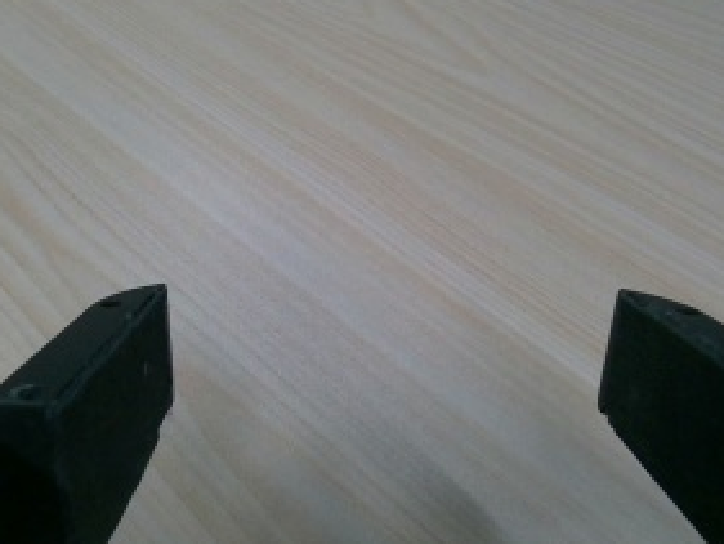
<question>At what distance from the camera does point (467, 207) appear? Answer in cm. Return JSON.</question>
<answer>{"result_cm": 18.2}</answer>
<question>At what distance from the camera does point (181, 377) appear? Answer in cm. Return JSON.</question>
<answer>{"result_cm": 13.4}</answer>
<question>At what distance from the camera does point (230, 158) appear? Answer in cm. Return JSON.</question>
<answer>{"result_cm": 17.9}</answer>
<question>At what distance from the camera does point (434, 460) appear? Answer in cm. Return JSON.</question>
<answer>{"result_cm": 13.1}</answer>
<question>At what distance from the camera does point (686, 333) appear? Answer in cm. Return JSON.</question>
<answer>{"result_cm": 8.2}</answer>
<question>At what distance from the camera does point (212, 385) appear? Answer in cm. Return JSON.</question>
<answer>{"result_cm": 13.4}</answer>
